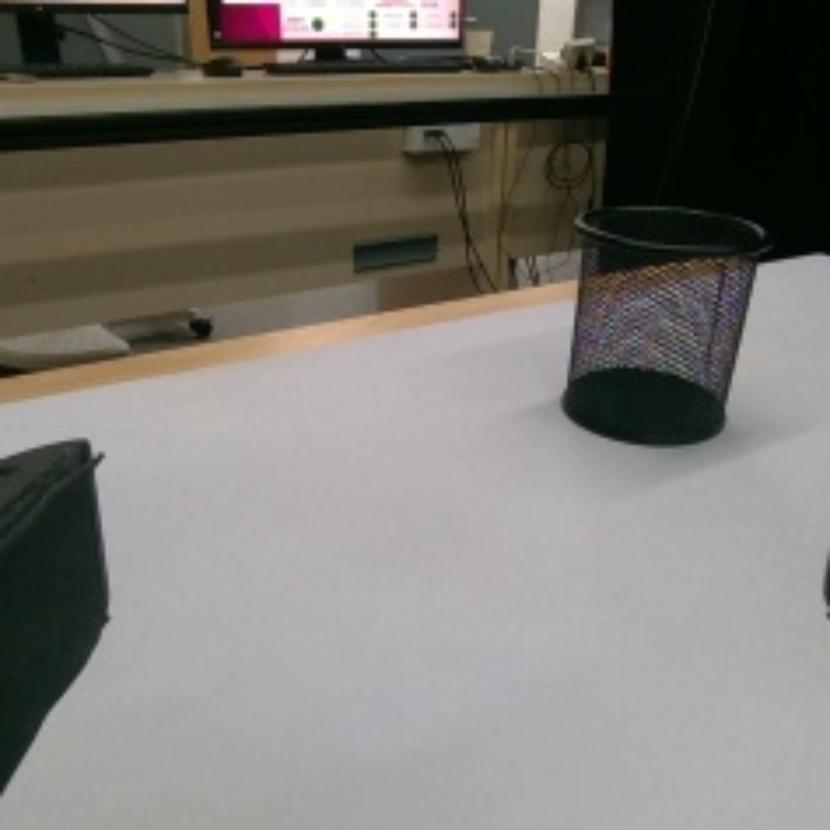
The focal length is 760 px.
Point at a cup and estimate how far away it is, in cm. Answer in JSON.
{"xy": [667, 253], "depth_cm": 32.7}
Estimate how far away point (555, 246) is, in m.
1.879
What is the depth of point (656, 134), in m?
1.480
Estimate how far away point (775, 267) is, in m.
0.658
